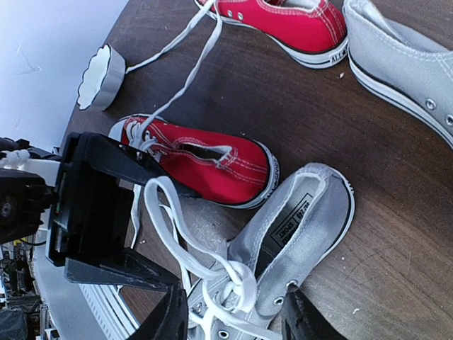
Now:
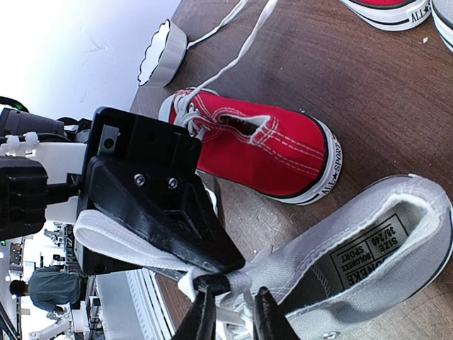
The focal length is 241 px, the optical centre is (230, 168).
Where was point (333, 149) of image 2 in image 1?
[273, 164]
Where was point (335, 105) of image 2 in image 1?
[270, 129]
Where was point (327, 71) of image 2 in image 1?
[262, 101]
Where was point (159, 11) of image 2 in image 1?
[94, 30]
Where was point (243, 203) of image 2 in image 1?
[199, 214]
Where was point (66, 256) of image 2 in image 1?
[6, 292]
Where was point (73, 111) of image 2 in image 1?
[10, 134]
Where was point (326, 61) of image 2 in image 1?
[261, 92]
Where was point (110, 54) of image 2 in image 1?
[45, 76]
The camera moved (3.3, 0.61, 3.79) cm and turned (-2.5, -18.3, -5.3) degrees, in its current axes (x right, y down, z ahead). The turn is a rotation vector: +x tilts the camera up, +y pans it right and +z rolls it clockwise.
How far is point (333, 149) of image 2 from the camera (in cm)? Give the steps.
In image 1: (273, 164)
Lens distortion: too large to triangulate
Depth by eye ≈ 14.1 cm
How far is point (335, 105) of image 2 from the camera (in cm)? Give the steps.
In image 1: (270, 129)
Lens distortion: too large to triangulate
Depth by eye ≈ 16.3 cm
